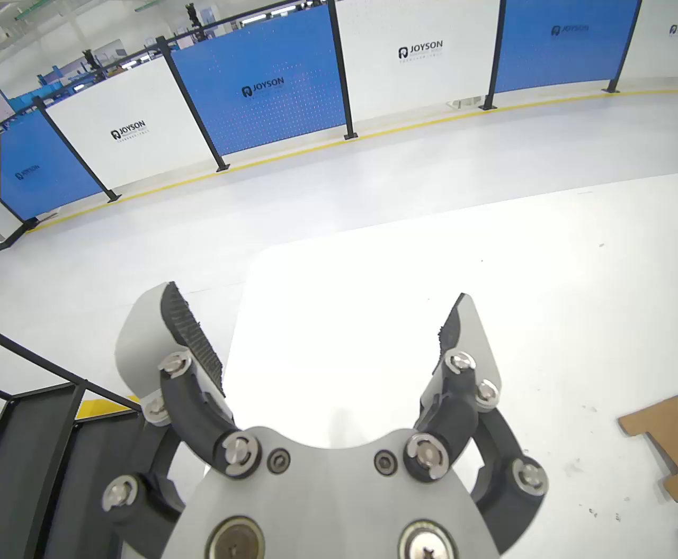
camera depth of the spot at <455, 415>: 0.07 metres
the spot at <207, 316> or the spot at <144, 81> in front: the spot at <207, 316>
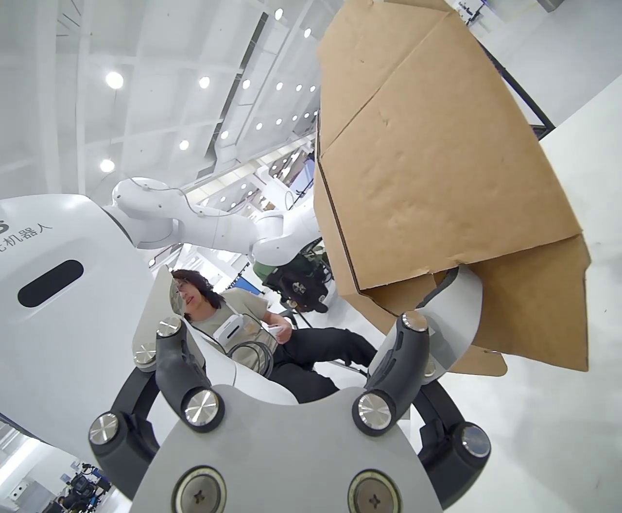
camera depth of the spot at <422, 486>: 0.04 metres
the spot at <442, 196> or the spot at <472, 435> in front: the spot at <472, 435>
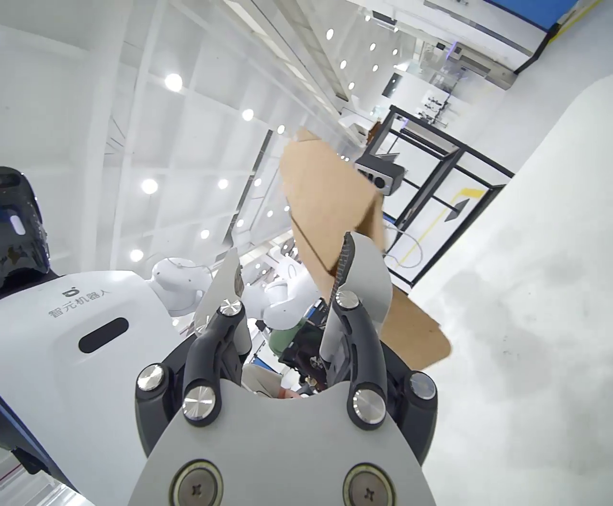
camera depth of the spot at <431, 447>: 0.25 metres
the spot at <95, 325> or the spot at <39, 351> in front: the spot at <39, 351>
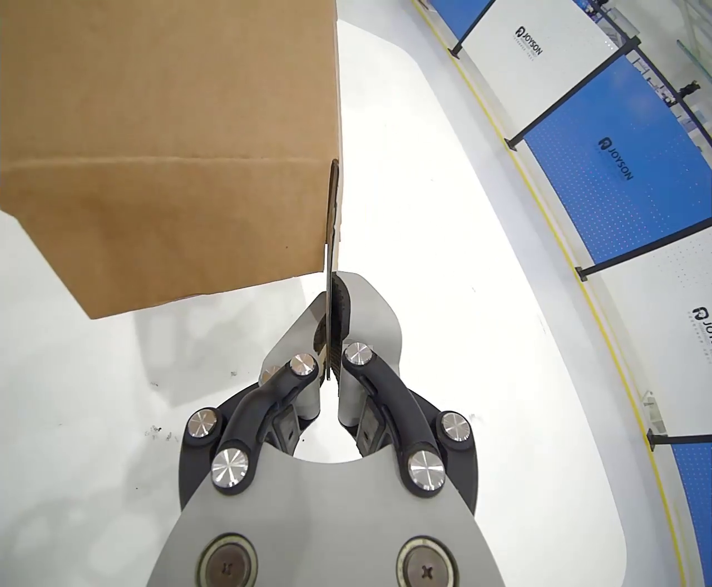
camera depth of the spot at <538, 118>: 2.57 metres
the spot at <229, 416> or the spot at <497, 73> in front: the spot at <229, 416>
